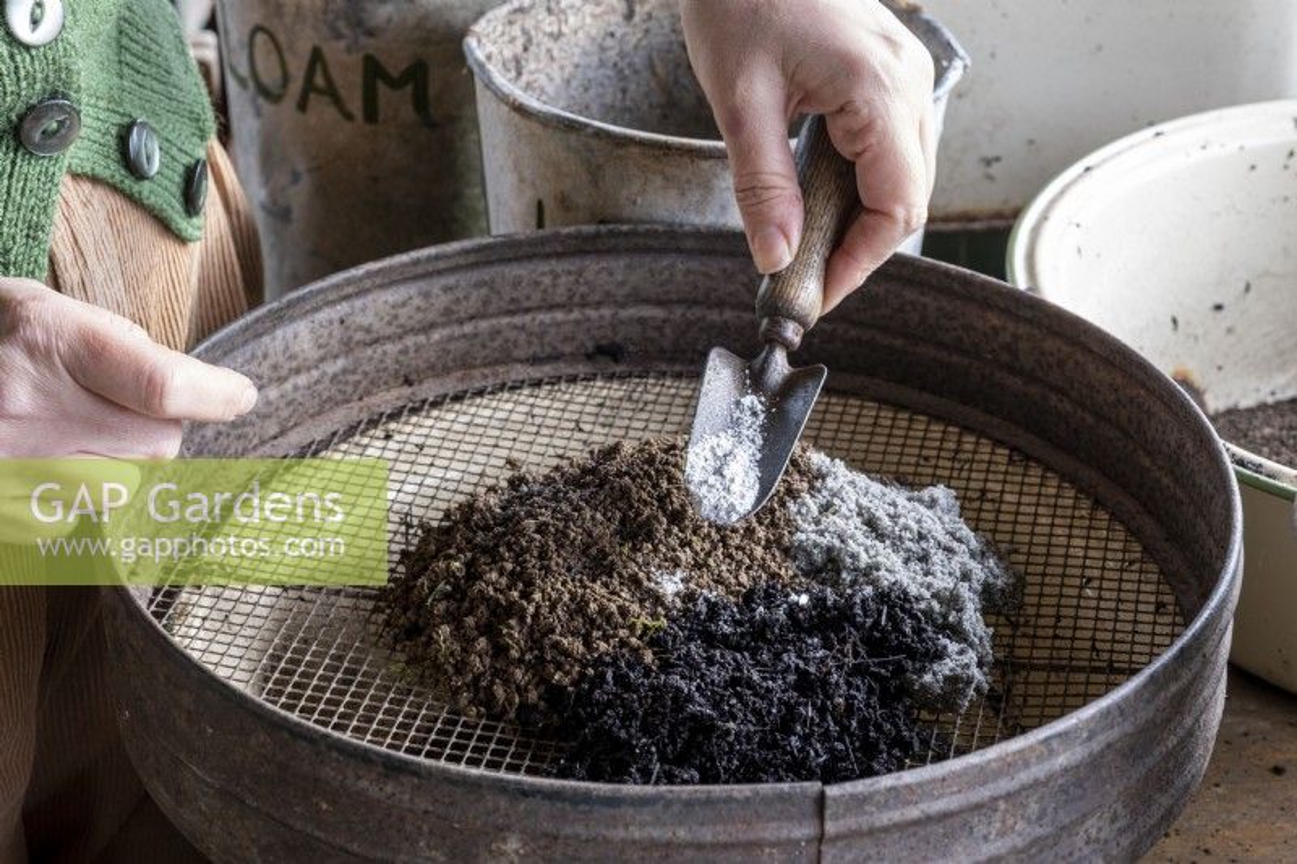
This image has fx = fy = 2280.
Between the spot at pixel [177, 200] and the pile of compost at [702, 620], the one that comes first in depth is the pile of compost at [702, 620].
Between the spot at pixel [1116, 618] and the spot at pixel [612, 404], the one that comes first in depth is the spot at pixel [1116, 618].
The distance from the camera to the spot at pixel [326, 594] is 91 cm.
